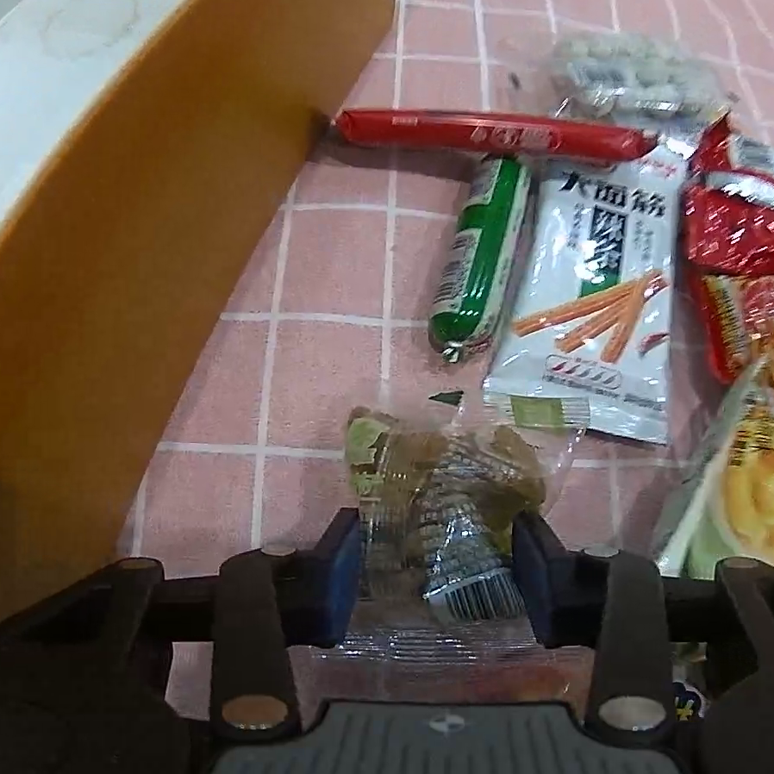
1. left or right: which way must the orange box at pixel (98, 280) shift to be centred horizontally in the frame?
right
2. The orange box at pixel (98, 280) stays put; if you carried the green sausage at pixel (477, 254) there, would you move it right or left across the image?
left
3. Toward the green sausage at pixel (477, 254): does the orange box at pixel (98, 280) go closer to the camera or farther from the camera?
farther
4. Someone wants to drag the white spicy-strip packet to the green sausage at pixel (477, 254). Do they drag it right or left in the picture?
left
5. Which is it in the photo: is the red sausage at pixel (495, 134) up or down from the green sausage at pixel (477, 254)?
up
6. Pick the red sausage at pixel (495, 134) as your reference: is the orange box at pixel (98, 280) to the left or to the right in the frame?
left
7. The red sausage at pixel (495, 134) is fixed. To meet it, should the orange box at pixel (98, 280) go farther from the camera or closer to the camera? Reply with one of those two words.
farther
